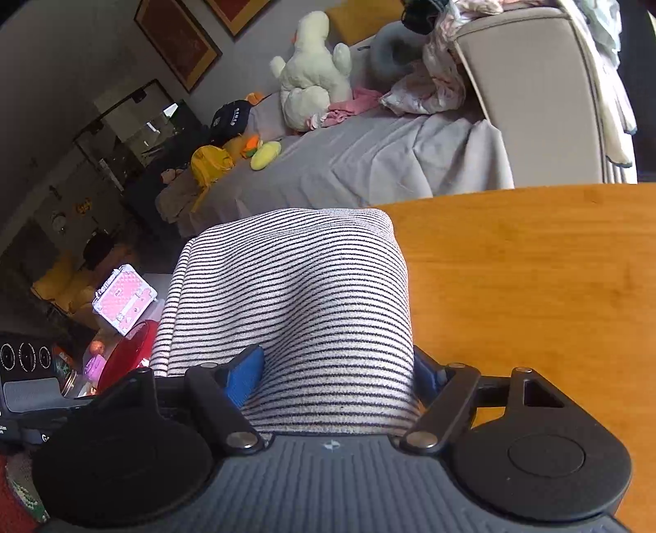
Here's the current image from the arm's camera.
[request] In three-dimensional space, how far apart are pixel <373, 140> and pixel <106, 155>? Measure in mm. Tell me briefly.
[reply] distance from pixel <373, 140> to pixel <106, 155> is roughly 2662 millimeters
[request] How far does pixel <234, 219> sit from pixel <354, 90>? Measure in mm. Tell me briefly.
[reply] Pixel <354, 90> and pixel <234, 219> sit about 826 millimeters from each other.
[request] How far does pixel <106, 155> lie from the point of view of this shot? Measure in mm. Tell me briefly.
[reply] Along the camera's viewing axis, pixel <106, 155> is 2077 millimeters out.
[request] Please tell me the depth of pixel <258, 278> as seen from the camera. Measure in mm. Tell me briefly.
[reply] The distance between the lens and pixel <258, 278> is 158 millimeters.
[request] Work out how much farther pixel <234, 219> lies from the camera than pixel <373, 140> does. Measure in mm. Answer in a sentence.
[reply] Along the optical axis, pixel <234, 219> lies beyond pixel <373, 140> by 680 millimeters.
